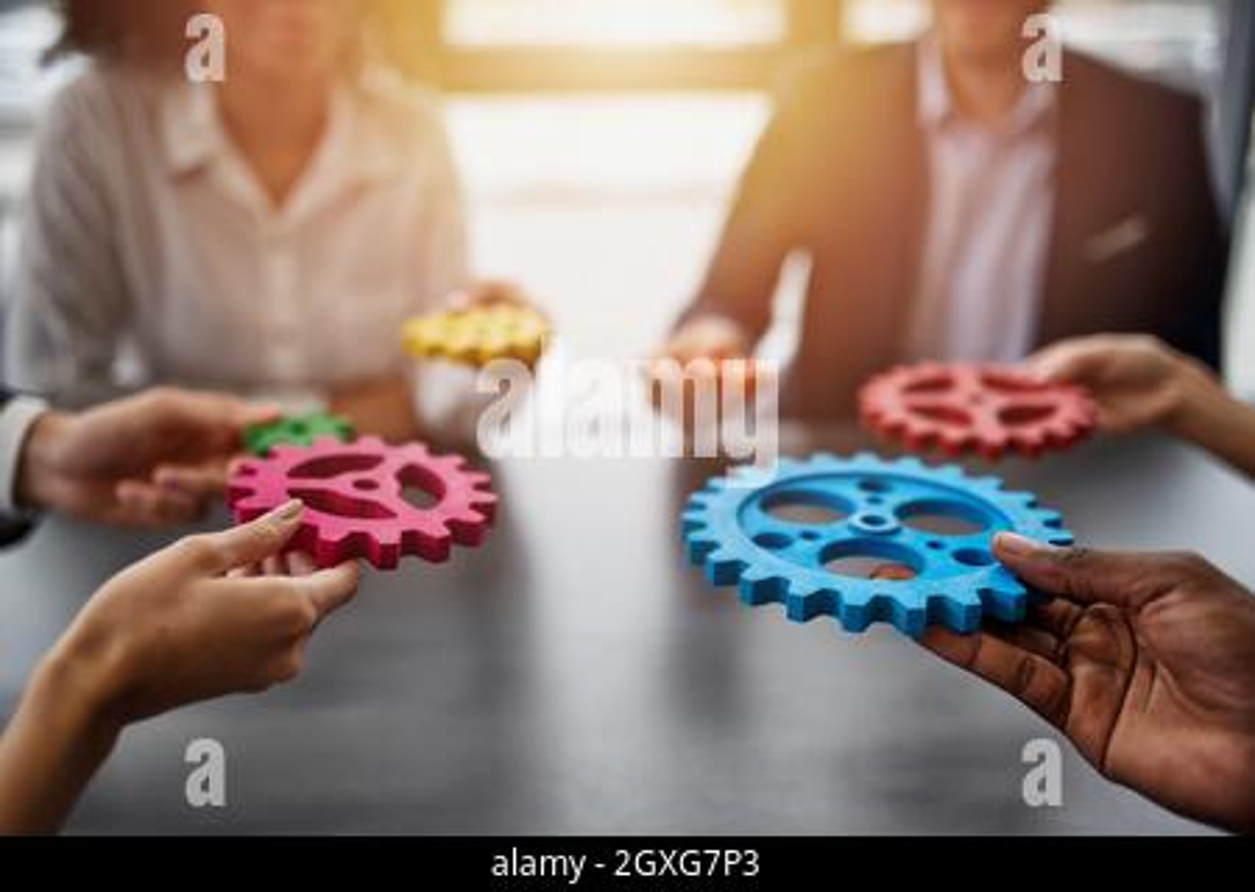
The yellow gear at <478, 335> — real length (meters)? A rough figure will do. Reply in plain English.
Roughly 0.1m.

is the dark blazer at <885, 196> thinner than 0.9m across
True or false?
True.

Taking depth into account, what's the distance between the dark blazer at <885, 196> and the yellow gear at <478, 335> (meters)? A rough figure will do. Reply in plain English.
Straight line: 0.5m.

Of the two, the dark blazer at <885, 196> and the yellow gear at <478, 335>, which is closest to the camera? Reply in plain English.
I'd say the yellow gear.

